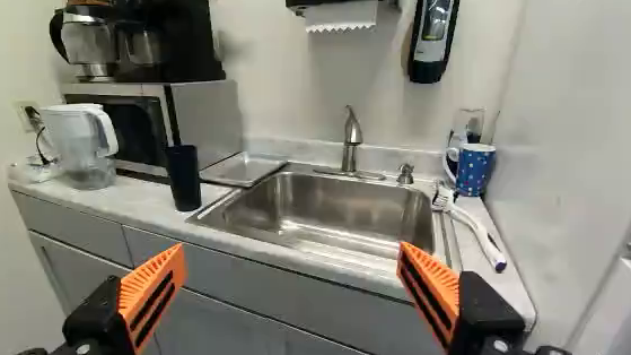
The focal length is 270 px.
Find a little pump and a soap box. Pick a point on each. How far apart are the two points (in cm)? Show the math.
Little pump: at (405, 175), depth ≈ 85.7 cm
Soap box: at (437, 20), depth ≈ 71.3 cm
Offset in the image plane ≈ 40.8 cm
Depth offset = 85.7 − 71.3 = 14.4 cm
Straight-line distance = √(offset in the image plane² + depth offset²) = √(40.8² + 14.4²) = 43.3 cm
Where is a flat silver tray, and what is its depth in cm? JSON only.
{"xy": [246, 171], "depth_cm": 96.5}
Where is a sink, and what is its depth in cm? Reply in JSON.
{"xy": [324, 214], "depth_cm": 94.8}
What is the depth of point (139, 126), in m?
0.863
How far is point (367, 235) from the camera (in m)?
0.892
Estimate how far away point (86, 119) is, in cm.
75.7
